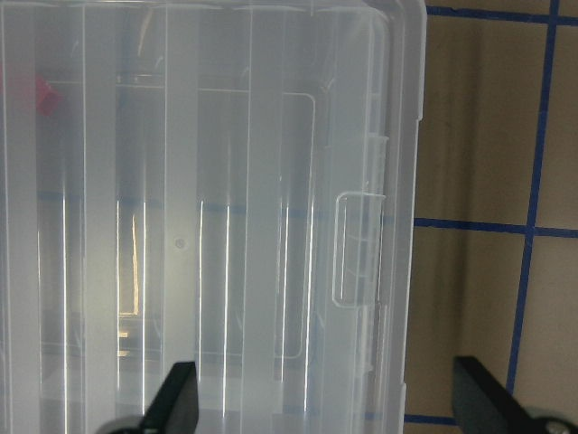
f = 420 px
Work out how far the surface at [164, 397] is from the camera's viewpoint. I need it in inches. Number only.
4.7
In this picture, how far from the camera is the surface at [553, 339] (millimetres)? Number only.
498
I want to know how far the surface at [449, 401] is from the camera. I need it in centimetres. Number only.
50.6
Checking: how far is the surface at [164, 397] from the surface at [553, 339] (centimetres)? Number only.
52.3
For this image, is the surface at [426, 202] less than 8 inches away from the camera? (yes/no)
No
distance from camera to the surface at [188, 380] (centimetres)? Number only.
13.4
